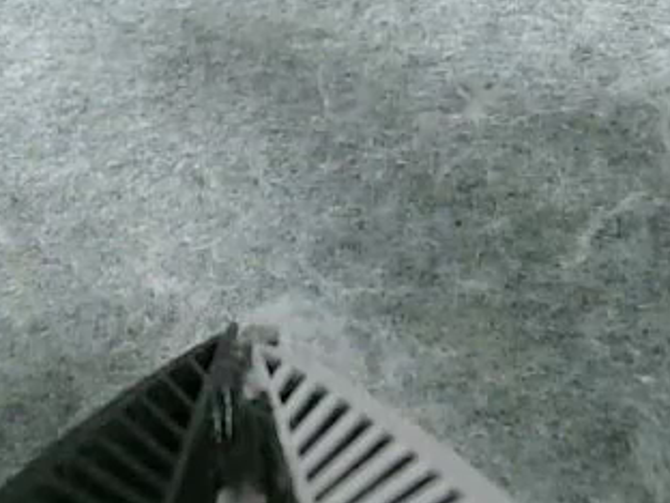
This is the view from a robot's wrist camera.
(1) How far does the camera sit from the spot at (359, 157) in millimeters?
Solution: 249 millimetres
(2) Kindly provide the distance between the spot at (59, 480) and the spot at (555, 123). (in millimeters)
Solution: 181 millimetres
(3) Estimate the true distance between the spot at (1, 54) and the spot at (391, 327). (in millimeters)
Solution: 147 millimetres
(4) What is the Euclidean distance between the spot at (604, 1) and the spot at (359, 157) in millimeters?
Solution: 89 millimetres
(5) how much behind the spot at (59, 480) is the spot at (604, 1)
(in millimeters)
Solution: 175 millimetres
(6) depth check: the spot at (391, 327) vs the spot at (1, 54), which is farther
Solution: The spot at (1, 54)
